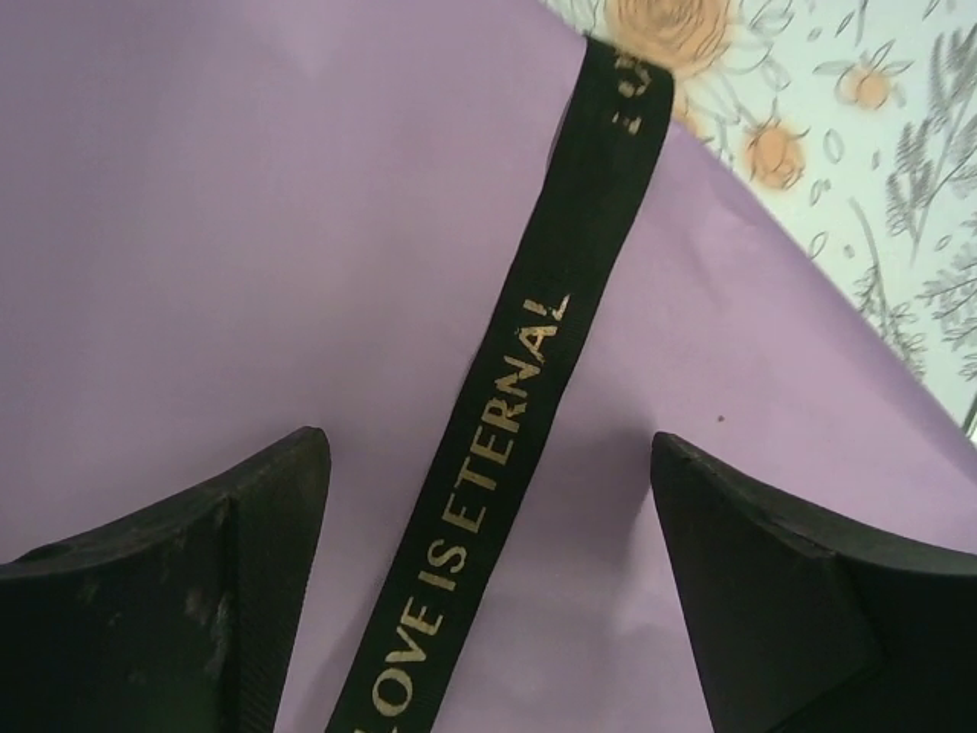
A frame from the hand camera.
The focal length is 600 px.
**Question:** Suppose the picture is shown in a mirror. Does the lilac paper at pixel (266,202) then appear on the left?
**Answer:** No.

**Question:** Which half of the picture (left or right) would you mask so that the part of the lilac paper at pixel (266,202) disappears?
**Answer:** Left.

